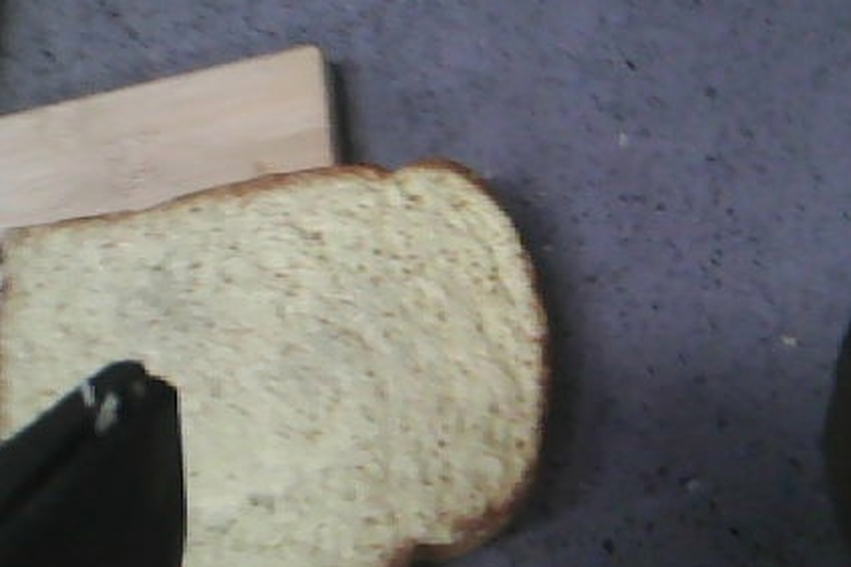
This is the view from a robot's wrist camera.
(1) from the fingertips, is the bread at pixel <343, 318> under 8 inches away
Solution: Yes
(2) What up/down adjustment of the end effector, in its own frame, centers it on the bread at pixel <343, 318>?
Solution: 2.3 inches down
